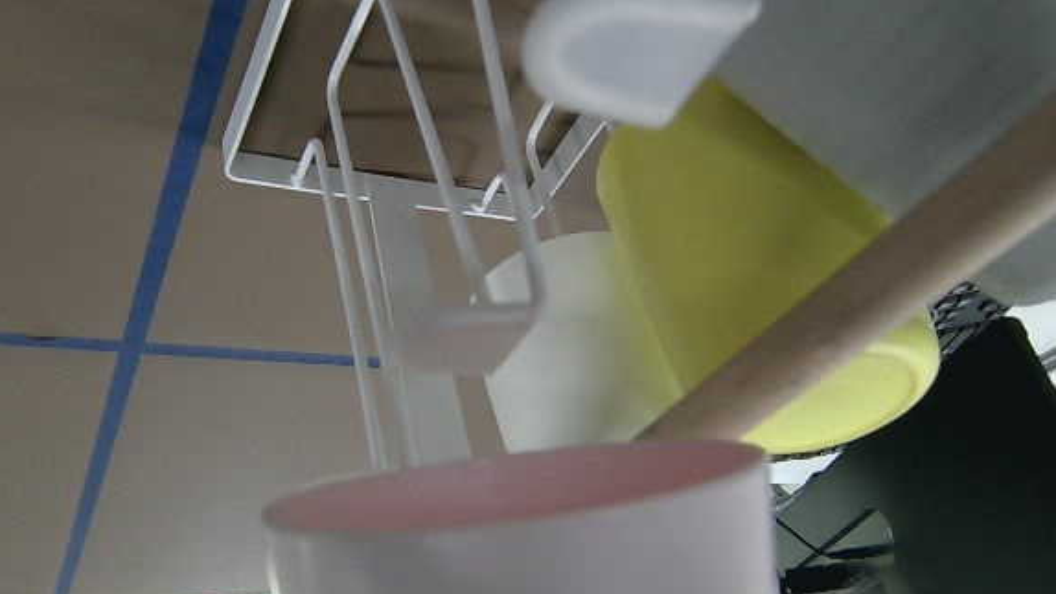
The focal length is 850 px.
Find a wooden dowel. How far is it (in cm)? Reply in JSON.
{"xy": [1001, 197], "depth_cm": 11.7}
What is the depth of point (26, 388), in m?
0.41
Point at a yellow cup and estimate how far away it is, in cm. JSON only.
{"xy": [731, 223], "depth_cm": 19.5}
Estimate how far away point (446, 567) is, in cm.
8.9
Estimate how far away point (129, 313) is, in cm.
38.0
